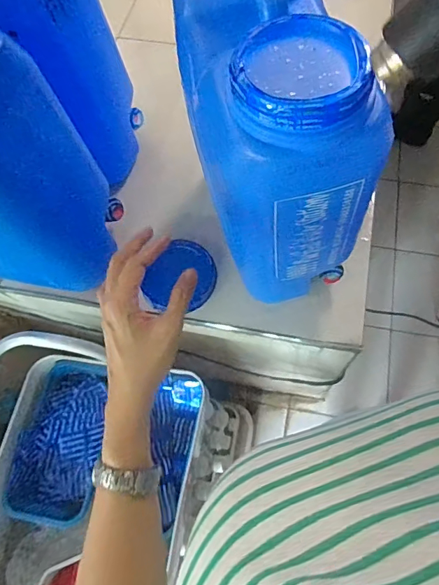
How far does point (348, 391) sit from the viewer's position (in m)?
1.467

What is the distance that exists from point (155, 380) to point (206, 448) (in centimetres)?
57.5

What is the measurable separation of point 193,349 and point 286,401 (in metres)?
0.567

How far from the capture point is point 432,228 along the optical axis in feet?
5.901

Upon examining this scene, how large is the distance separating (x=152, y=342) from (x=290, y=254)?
0.691 feet

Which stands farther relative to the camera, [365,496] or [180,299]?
[180,299]

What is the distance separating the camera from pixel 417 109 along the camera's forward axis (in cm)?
172.8

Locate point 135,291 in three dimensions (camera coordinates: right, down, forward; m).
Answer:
(-0.068, -0.004, 0.377)

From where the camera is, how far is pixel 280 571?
0.780 ft

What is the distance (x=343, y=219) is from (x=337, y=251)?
0.294 feet

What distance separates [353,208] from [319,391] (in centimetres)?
111.0

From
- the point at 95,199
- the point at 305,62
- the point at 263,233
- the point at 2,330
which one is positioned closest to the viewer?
the point at 305,62

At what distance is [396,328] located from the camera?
1488 mm

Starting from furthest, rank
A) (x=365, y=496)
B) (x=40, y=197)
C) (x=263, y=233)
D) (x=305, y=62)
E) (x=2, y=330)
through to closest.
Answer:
1. (x=2, y=330)
2. (x=40, y=197)
3. (x=263, y=233)
4. (x=305, y=62)
5. (x=365, y=496)

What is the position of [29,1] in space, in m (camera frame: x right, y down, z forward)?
(-0.215, -0.334, 0.488)

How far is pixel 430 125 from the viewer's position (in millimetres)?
1773

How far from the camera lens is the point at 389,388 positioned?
4.810 feet

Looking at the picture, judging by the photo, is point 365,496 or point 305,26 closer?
point 365,496

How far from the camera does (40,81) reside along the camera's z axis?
485mm

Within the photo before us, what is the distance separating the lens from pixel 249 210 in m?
0.452

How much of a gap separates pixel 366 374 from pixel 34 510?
1.053m

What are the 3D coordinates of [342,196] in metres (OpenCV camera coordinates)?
(0.122, -0.095, 0.407)

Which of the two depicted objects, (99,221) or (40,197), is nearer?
(40,197)
